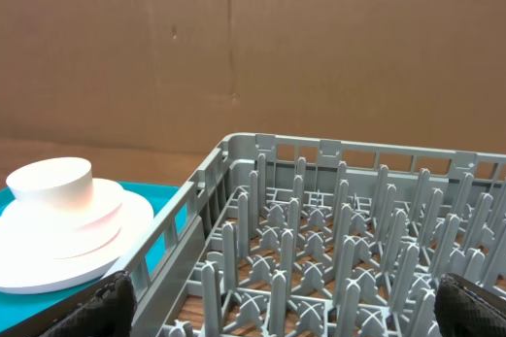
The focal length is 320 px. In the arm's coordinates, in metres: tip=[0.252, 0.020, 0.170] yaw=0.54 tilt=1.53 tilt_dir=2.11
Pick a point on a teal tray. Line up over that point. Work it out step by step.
Teal tray: at (2, 309)
Spot straight below the gripper: below the picture
Offset right in the picture ~ -0.255 m
Offset up in the picture ~ 0.132 m
Picture right, in the arm's axes = (cos(yaw), sin(yaw)) = (cos(0.54), sin(0.54)) = (0.858, 0.514)
Picture up, in the arm's axes = (-sin(yaw), cos(yaw)) = (-0.514, 0.858)
Move = offset right * picture right + offset up * picture up = -0.255 * (0.858, 0.514) + 0.132 * (-0.514, 0.858) = (-0.287, -0.018) m
Target = tip + move = (0.252, 0.020) + (-0.287, -0.018) = (-0.035, 0.002) m
Length of the move = sqrt((-0.287)**2 + (-0.018)**2) = 0.288 m
Lined up already (within 0.02 m)? 0.288 >= 0.02, so no
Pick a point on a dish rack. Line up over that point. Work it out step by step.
Dish rack: at (316, 247)
Spot straight below the gripper: below the picture
Offset right in the picture ~ 0.044 m
Offset up in the picture ~ 0.219 m
Picture right, in the arm's axes = (cos(yaw), sin(yaw)) = (cos(0.54), sin(0.54)) = (0.858, 0.514)
Picture up, in the arm's axes = (-sin(yaw), cos(yaw)) = (-0.514, 0.858)
Move = offset right * picture right + offset up * picture up = 0.044 * (0.858, 0.514) + 0.219 * (-0.514, 0.858) = (-0.075, 0.211) m
Target = tip + move = (0.252, 0.020) + (-0.075, 0.211) = (0.177, 0.231) m
Length of the move = sqrt((-0.075)**2 + 0.211**2) = 0.224 m
Lined up already (within 0.02 m)? 0.224 >= 0.02, so no
